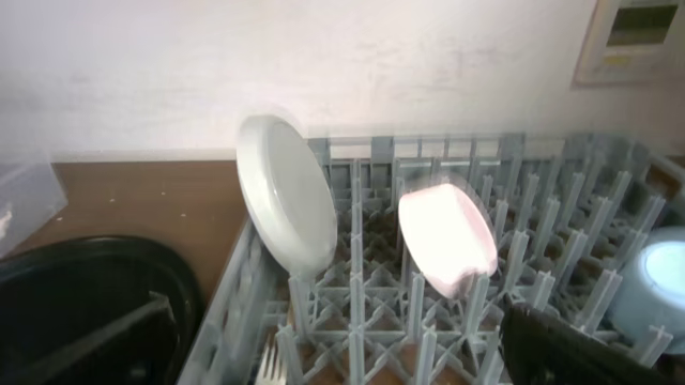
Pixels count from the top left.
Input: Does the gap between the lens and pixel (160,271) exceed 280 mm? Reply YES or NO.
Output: YES
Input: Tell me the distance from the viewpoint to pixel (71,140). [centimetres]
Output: 70.7 cm
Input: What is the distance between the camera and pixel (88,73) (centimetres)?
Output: 63.0 cm
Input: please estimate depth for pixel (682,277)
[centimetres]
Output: 26.0 cm
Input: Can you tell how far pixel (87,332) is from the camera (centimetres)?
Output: 37.0 cm
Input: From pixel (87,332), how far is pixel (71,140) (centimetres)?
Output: 50.8 cm
